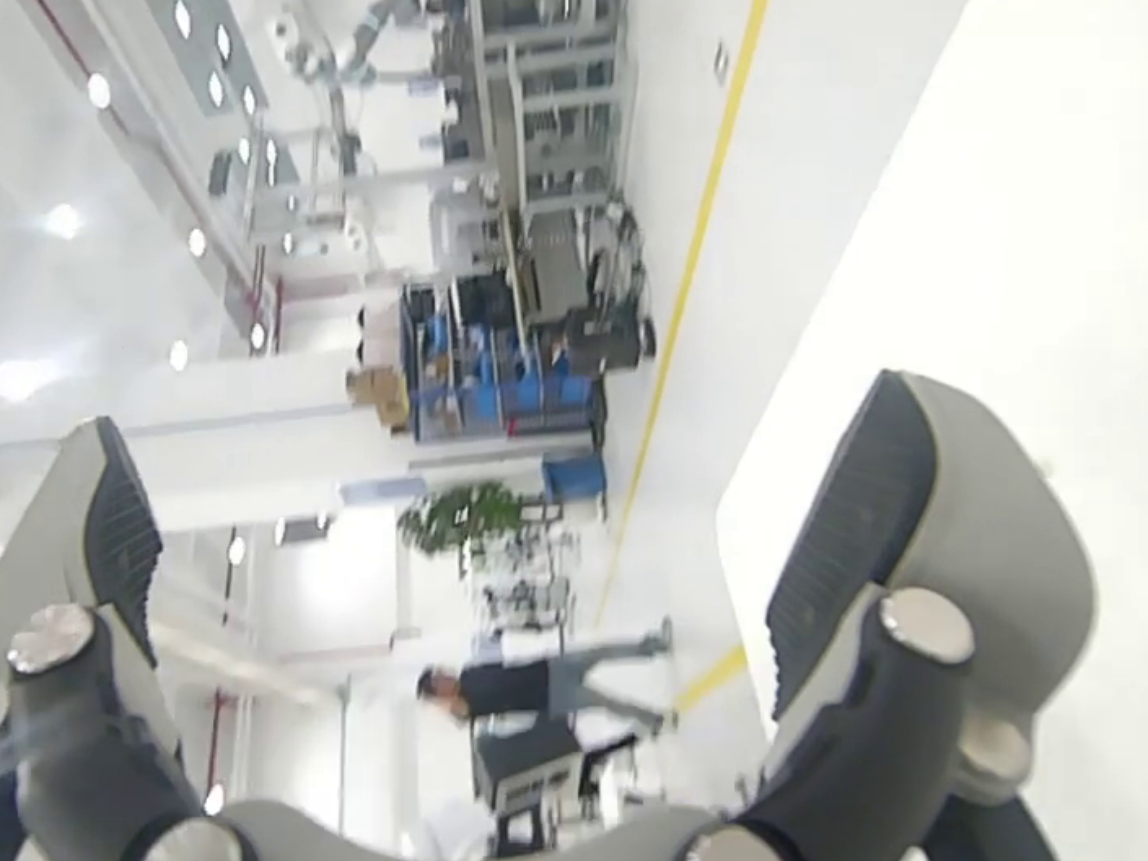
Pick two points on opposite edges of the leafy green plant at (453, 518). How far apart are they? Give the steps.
Actual span: about 113.9 cm
Edge pixels: (401, 535), (520, 498)
Span in pixels = sqrt((520 - 401)^2 + (535 - 498)^2) = 125 px
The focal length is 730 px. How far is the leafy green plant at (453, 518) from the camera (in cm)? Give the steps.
Distance from the camera = focal length * actual span / span in pixels = 730 * 113.9 / 125 = 665.2 cm
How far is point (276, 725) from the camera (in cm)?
720.2
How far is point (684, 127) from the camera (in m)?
3.108
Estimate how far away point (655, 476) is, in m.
4.361
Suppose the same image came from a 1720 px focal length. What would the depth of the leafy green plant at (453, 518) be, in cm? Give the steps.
Distance from the camera = focal length * actual span / span in pixels = 1720 * 113.9 / 125 = 1567.3 cm
